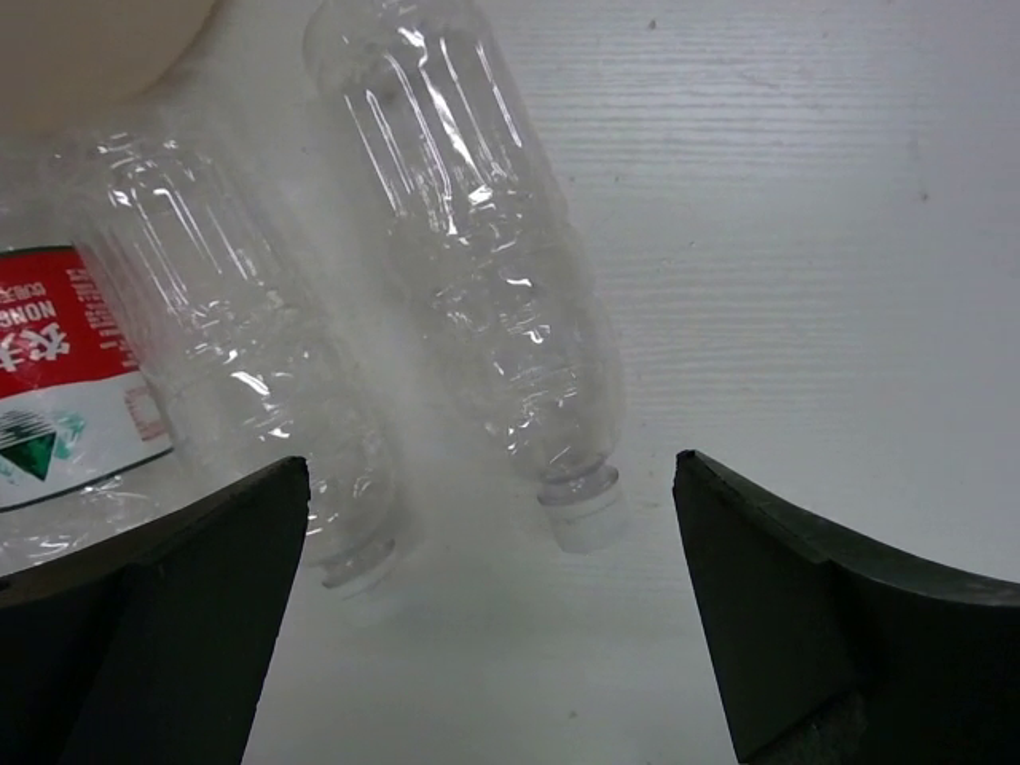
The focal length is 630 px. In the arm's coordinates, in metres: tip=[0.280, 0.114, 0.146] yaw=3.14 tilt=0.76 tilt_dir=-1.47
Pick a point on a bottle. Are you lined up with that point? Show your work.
Bottle: at (423, 104)
Going straight down, the gripper lands at: (531, 399)
Offset right in the image ≈ -0.041 m
Offset up in the image ≈ 0.119 m
Image right, in the arm's axes = (cos(yaw), sin(yaw)) = (cos(3.14), sin(3.14)) = (-1.000, 0.002)
Image up, in the arm's axes = (-sin(yaw), cos(yaw)) = (-0.002, -1.000)
Move = offset right × image right + offset up × image up = -0.041 × (-1.000, 0.002) + 0.119 × (-0.002, -1.000) = (0.041, -0.119) m
New position = tip + move = (0.280, 0.114) + (0.041, -0.119) = (0.321, -0.005) m
Distance to move = √(0.041² + (-0.119)²) = 0.126 m
Lined up (within 0.02 m)? 0.126 ≥ 0.02, so no
